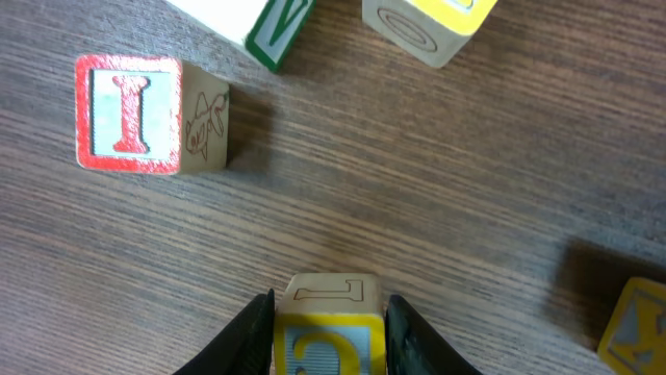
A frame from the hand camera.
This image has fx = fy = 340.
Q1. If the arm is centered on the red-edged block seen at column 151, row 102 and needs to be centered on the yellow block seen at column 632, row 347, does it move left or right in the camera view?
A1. Right.

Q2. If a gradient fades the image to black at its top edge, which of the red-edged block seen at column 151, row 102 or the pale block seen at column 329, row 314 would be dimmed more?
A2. The red-edged block.

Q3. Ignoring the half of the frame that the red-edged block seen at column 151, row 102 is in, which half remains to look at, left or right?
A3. Right.

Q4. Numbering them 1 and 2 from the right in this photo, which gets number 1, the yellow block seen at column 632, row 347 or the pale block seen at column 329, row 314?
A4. The yellow block.

